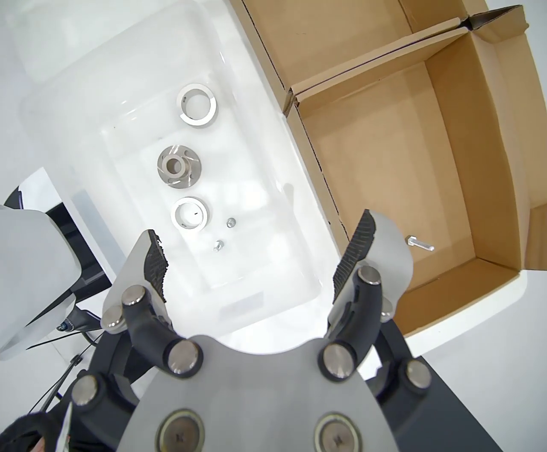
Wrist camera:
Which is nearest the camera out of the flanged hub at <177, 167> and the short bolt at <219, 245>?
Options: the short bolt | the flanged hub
the flanged hub
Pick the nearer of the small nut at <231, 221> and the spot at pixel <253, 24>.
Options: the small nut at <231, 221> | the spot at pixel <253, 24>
the spot at pixel <253, 24>
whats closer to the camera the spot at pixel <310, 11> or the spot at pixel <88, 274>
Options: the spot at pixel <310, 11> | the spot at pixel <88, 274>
the spot at pixel <310, 11>
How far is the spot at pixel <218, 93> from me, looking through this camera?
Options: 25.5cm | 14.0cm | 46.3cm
25.5cm
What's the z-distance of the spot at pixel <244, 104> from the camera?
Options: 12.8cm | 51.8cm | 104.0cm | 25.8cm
25.8cm
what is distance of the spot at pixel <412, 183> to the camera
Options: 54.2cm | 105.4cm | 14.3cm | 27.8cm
27.8cm
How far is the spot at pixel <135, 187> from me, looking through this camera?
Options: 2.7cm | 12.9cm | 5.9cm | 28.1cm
28.1cm
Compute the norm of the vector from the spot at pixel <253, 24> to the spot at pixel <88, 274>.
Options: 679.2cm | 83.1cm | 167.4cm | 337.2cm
83.1cm
